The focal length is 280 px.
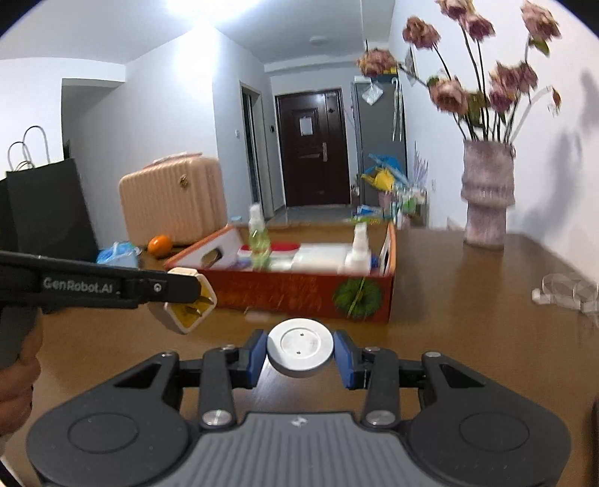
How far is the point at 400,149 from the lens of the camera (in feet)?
8.797

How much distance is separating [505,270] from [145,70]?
12.519ft

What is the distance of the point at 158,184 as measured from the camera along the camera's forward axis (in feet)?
2.083

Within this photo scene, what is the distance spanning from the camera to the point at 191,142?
2626mm

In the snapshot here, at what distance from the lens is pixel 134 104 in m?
2.525

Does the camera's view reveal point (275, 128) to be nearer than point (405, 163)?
No

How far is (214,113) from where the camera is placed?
2.487m

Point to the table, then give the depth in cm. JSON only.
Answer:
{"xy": [468, 330], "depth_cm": 28.1}

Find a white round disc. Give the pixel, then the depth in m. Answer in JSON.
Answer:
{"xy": [300, 347], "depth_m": 0.138}

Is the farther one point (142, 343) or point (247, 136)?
point (247, 136)

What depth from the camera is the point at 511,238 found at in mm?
556

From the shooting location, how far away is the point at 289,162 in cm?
463.3

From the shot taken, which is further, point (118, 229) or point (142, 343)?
point (118, 229)

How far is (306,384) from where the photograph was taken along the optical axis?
244 millimetres

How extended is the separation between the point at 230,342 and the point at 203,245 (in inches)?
8.69

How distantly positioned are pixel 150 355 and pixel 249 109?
158.90 inches

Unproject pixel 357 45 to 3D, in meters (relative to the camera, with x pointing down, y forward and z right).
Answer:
(-3.311, 3.045, 0.839)

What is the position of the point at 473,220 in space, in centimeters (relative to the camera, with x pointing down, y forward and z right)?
(-11.0, 52.6, 38.4)

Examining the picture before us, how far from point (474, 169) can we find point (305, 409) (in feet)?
1.807
